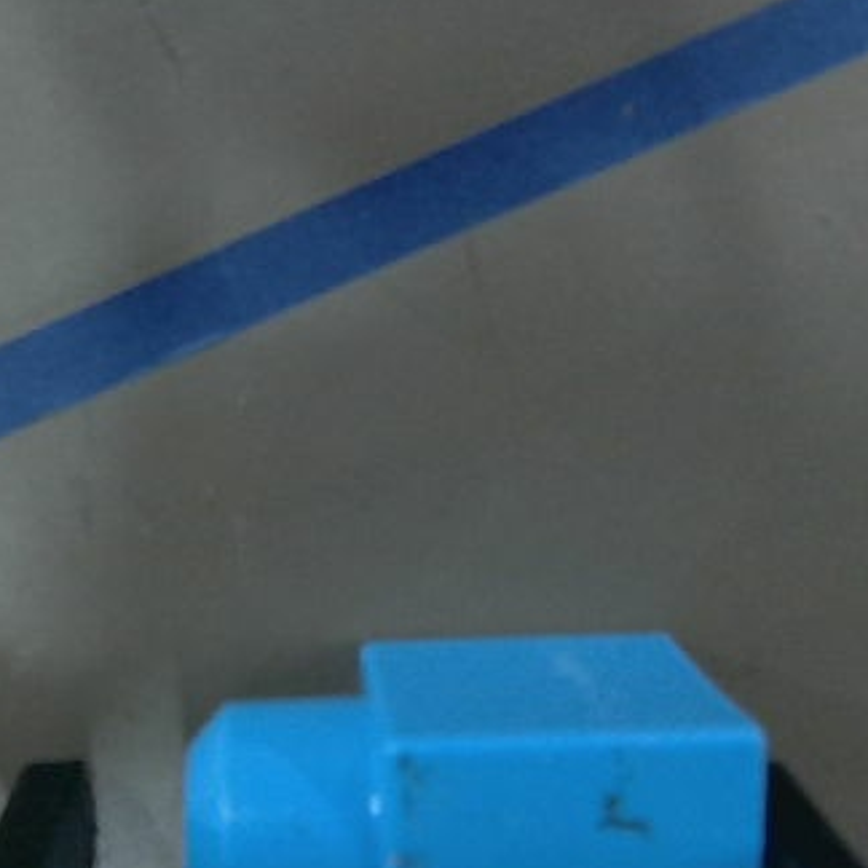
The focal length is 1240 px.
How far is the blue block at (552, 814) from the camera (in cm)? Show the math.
Real size: about 5.8 cm
Endpoints: (188, 814), (762, 814)
Size in pixels = 762 - 188 = 574 px
Distance = focal length * real size / size in pixels = 1240 * 5.8 / 574 = 12.5 cm
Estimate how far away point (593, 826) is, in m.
0.122
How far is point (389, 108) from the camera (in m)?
0.145
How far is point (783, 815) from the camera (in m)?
0.134
